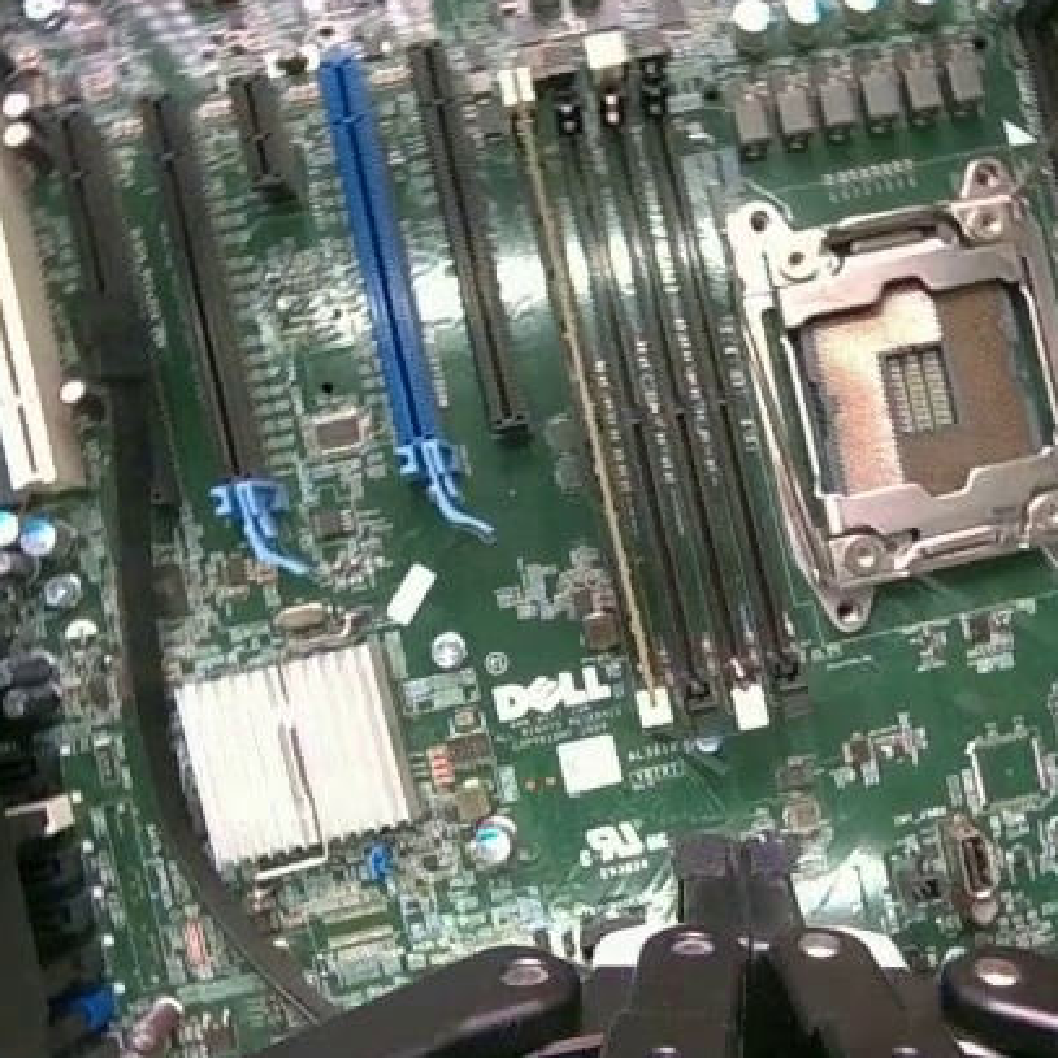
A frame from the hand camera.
the silver heatsink at <295, 744> measured width: 4 cm
depth to the silver heatsink at <295, 744>: 22 cm
